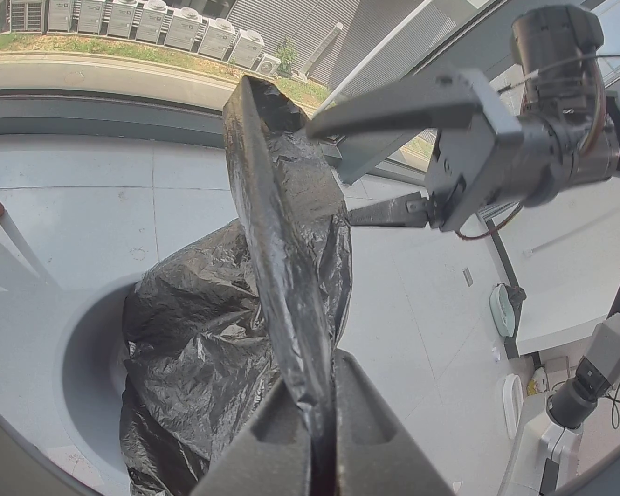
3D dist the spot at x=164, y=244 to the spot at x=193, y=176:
182 millimetres
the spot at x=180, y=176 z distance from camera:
503 millimetres
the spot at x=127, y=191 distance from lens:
418 millimetres
